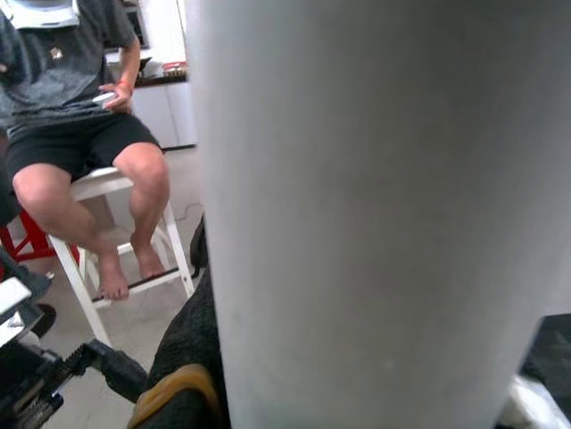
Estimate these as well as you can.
Question: I'm trying to figure out if pixel <254, 77> or pixel <22, 186> is closer to the camera. Which?
Answer: pixel <254, 77>

Question: How far from the camera would you say pixel <17, 410> is? Measure in metres. Number only.
Answer: 0.169

Question: What distance is there between pixel <465, 74> and pixel <22, 186>? Measure in metres. Number only.
Answer: 1.077

Question: Has pixel <223, 382> got more than 0.091 meters of space between it and the camera? (Y/N)
Answer: N.

Question: How far from the camera would you say pixel <104, 28> is? Measure in metres. Number only.
Answer: 0.969

Question: distance from camera to pixel <465, 74>? Measure in metres. Number only.
Answer: 0.039

